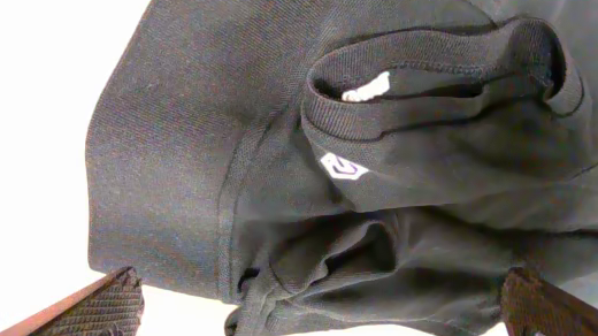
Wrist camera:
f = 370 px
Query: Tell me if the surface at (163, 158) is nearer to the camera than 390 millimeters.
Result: yes
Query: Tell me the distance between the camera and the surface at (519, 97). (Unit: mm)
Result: 170 millimeters
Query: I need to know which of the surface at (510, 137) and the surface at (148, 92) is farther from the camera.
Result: the surface at (510, 137)
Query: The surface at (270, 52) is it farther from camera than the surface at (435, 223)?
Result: no
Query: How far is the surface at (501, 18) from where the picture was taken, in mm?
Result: 143 millimeters
